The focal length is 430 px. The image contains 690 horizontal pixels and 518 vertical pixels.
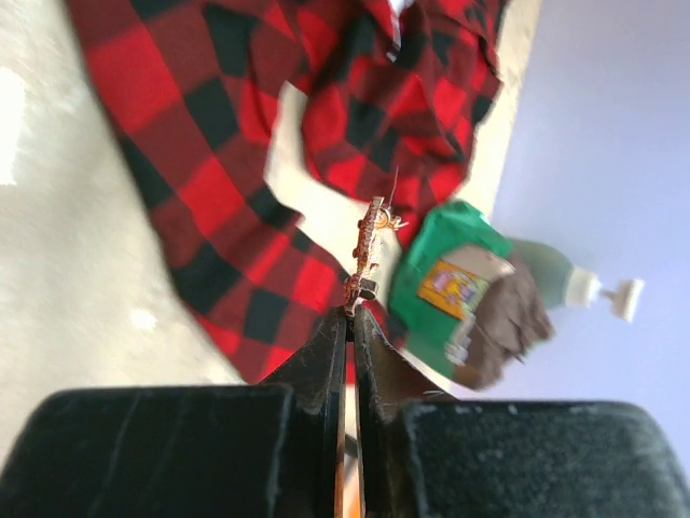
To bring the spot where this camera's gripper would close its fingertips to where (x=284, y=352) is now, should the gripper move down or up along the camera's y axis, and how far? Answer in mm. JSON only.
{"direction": "down", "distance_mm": 52}

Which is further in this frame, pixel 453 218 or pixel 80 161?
pixel 453 218

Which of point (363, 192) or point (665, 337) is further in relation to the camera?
point (665, 337)

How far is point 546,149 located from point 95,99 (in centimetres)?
55.4

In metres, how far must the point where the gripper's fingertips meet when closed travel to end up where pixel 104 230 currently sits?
0.165

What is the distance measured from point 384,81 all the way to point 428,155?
12.1 cm

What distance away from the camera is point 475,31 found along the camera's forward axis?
1.327ft

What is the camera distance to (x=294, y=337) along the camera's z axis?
0.350 meters

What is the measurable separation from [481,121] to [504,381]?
35.9 cm

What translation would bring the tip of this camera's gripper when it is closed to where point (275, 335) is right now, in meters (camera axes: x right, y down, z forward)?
(-0.060, 0.037, 0.184)

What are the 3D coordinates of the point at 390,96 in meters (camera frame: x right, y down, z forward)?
(0.030, -0.135, 0.337)

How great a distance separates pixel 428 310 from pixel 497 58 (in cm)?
30.9

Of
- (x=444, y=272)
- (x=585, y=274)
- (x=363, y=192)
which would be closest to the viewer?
(x=363, y=192)

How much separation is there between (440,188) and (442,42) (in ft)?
0.486

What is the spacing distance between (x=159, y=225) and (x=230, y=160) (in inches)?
2.46

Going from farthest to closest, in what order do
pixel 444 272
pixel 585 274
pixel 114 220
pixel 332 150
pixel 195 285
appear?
pixel 585 274 > pixel 444 272 > pixel 332 150 > pixel 195 285 > pixel 114 220

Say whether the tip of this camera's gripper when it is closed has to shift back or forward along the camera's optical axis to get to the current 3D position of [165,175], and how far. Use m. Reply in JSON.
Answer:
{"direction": "forward", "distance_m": 0.088}

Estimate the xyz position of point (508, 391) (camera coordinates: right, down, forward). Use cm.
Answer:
(22.1, 17.9, 60.3)

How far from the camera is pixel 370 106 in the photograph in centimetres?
33.9

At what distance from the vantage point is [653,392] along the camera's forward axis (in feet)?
1.630

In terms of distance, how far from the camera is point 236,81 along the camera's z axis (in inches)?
10.30

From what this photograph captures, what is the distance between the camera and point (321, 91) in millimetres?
296

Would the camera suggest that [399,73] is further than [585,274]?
No

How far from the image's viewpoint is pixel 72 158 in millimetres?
214

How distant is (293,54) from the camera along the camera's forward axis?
0.903 ft

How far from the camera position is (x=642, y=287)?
51.0 cm

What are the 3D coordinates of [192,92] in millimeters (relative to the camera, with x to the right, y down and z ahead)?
(-92, -99, 240)
